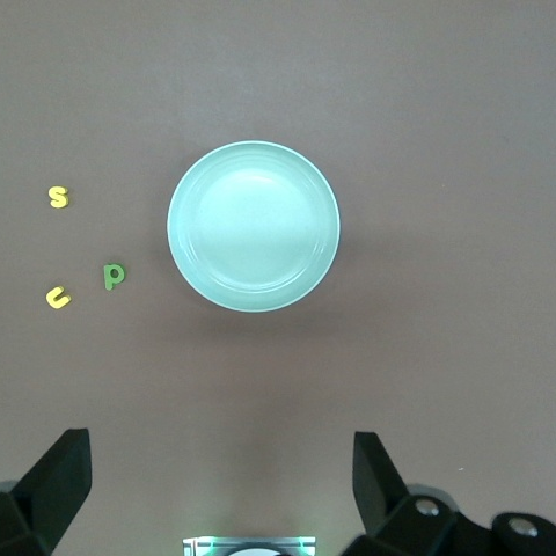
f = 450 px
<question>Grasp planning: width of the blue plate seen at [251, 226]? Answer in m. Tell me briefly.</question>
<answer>0.198 metres wide.</answer>
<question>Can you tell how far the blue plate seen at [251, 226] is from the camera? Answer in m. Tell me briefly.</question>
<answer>Depth: 0.538 metres.</answer>
